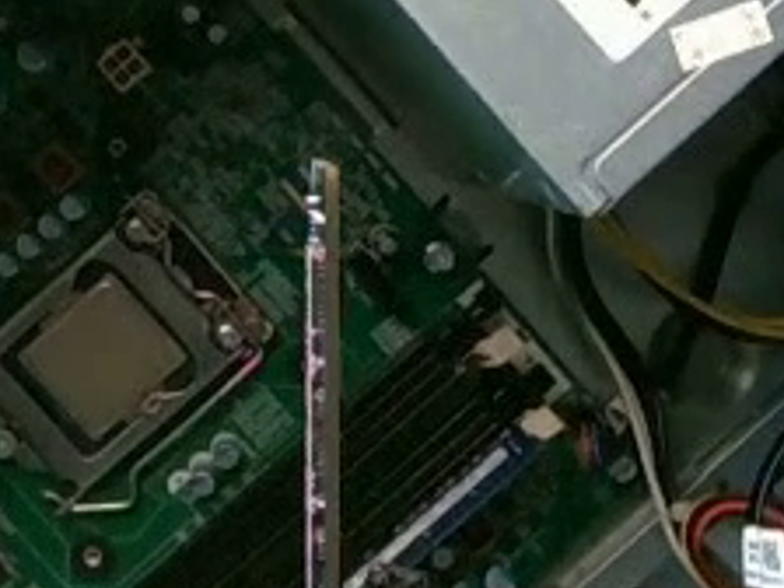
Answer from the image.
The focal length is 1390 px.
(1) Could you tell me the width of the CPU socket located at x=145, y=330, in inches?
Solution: 2.6 in
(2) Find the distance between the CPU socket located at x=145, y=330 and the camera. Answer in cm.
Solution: 35.2 cm
